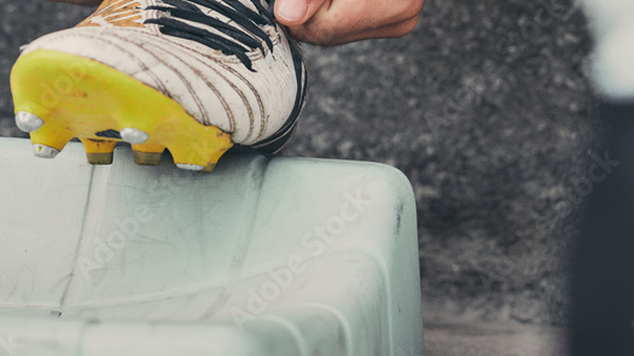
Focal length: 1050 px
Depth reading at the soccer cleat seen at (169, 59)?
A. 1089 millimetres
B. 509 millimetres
B. 509 millimetres

